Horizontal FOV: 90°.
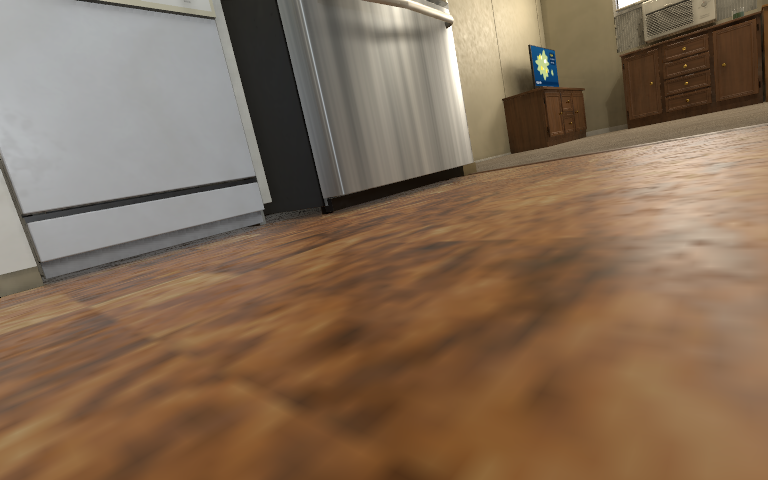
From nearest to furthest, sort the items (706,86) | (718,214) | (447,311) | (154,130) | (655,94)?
(447,311)
(718,214)
(154,130)
(706,86)
(655,94)

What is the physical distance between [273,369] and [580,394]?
0.162 metres

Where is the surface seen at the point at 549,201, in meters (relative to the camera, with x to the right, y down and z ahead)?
(0.263, -0.061, 0.608)

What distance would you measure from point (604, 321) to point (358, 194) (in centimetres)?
114.5

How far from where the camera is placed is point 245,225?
1.309 meters

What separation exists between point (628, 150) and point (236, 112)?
1318mm

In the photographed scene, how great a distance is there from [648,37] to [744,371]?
5.241m

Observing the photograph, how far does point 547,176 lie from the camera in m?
1.000

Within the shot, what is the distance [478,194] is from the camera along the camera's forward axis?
36.19 inches

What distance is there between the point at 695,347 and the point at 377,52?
1296mm

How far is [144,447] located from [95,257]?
41.63 inches

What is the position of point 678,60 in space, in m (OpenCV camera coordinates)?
(2.901, -1.768, 3.776)

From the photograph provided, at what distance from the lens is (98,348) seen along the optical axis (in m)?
0.337

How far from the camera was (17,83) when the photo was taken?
2.907 feet

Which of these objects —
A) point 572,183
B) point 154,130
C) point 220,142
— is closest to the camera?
point 572,183

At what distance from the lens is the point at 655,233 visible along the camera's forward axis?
0.331 metres

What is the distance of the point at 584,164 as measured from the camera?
112.0cm

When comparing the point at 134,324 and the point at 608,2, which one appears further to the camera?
the point at 608,2

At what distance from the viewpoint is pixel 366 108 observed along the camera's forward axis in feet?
4.030

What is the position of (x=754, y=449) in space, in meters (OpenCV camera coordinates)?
(0.107, 0.061, 0.111)

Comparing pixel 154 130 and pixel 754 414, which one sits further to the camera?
pixel 154 130

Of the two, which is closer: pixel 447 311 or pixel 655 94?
pixel 447 311

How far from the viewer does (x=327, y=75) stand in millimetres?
1130
